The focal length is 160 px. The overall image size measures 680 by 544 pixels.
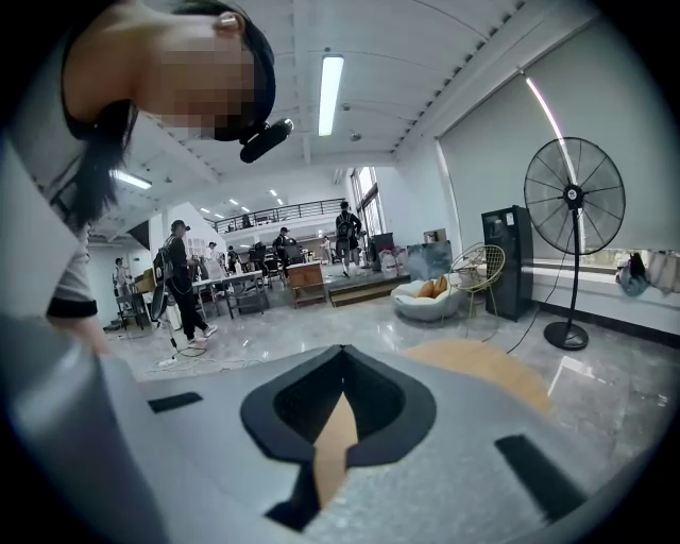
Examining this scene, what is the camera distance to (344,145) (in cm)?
263.2

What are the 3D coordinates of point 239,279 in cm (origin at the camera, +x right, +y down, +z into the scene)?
(-181.8, 21.1, 258.0)

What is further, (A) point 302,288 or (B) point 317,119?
(A) point 302,288

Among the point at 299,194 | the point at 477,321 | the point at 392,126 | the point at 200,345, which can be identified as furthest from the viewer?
the point at 299,194

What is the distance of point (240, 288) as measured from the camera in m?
2.987

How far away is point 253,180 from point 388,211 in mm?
3329

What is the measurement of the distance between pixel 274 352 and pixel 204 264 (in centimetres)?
302.6

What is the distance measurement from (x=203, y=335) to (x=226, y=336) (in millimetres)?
526

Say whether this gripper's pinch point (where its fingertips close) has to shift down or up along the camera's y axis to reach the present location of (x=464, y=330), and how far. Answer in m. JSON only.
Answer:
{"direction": "down", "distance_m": 0.533}

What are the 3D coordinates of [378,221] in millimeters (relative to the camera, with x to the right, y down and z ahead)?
(1246, -1558, 5159)

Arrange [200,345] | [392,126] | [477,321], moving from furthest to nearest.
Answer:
[392,126] > [200,345] > [477,321]

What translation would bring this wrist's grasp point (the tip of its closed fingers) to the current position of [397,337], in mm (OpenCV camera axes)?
(548, 611, 1314)

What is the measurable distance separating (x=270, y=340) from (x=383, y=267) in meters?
2.417

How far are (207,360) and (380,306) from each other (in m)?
2.288

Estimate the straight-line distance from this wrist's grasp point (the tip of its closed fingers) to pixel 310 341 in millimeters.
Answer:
1700

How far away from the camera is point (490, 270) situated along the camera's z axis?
4.174ft

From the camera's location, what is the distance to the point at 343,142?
8.391ft

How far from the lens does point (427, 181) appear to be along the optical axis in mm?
2408

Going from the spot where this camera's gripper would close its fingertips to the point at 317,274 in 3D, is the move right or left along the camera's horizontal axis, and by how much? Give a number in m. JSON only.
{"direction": "left", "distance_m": 0.421}

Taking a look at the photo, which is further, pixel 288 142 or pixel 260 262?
pixel 260 262

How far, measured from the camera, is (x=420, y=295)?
163.8 cm

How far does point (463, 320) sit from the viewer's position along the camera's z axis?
1.385m

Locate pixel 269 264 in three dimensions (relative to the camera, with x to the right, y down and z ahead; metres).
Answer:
(-1.714, -0.098, 3.622)

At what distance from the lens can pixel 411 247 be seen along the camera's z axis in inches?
98.20

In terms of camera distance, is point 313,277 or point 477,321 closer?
point 477,321

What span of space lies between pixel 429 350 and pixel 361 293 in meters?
2.201

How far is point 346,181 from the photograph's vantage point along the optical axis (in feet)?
17.435
